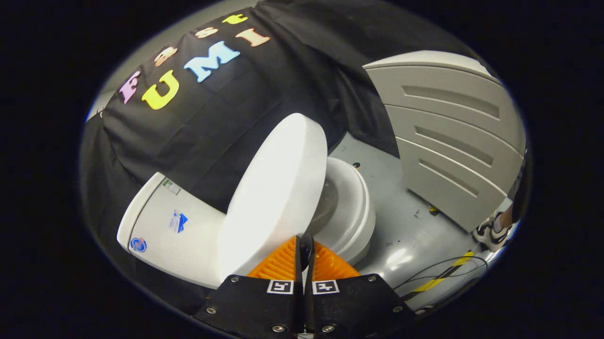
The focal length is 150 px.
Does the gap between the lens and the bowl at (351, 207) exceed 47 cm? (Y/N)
N.
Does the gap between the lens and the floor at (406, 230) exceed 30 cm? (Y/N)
Y.
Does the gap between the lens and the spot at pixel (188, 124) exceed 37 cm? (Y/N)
Y.
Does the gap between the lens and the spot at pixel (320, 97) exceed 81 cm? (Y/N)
Y.
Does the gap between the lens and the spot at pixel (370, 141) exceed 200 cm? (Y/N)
N.
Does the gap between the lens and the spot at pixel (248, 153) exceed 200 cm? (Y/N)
N.
